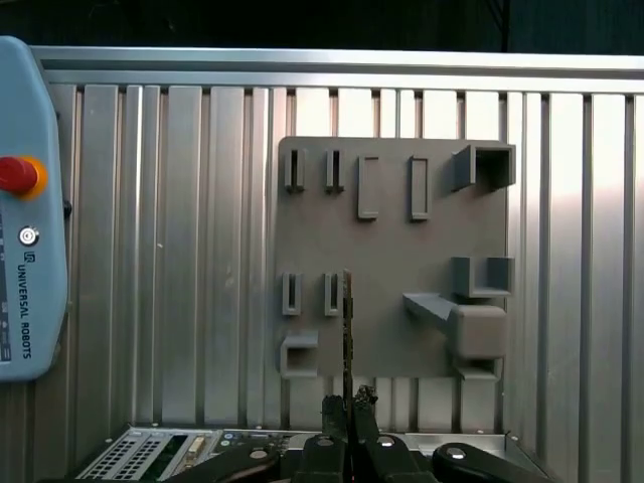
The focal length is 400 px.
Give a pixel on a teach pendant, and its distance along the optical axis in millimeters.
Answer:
[25,200], 330 millimeters

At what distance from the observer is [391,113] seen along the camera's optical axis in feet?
1.21

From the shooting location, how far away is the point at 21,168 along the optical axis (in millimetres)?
314

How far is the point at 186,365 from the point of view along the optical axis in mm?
366

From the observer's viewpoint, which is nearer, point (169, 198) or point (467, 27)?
point (169, 198)

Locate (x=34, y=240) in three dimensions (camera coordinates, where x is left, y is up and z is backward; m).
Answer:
(0.239, 0.005, -0.330)

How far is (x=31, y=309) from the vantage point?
33.2cm

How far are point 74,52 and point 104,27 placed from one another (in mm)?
1011

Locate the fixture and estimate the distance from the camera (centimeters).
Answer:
(393, 261), 36.0 centimeters

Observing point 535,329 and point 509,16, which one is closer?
point 535,329

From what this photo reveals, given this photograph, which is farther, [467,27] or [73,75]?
[467,27]

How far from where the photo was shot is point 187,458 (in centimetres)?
30.4

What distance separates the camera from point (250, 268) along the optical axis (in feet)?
1.20

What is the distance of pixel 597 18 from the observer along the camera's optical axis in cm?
117.9

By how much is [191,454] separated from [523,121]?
40.6 centimetres

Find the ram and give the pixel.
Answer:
(347, 321)

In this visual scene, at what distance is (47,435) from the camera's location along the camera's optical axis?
36.3cm

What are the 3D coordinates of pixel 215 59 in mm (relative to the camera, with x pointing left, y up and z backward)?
(97, 172, -365)

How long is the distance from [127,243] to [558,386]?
16.57 inches

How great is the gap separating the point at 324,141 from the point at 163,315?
217 millimetres
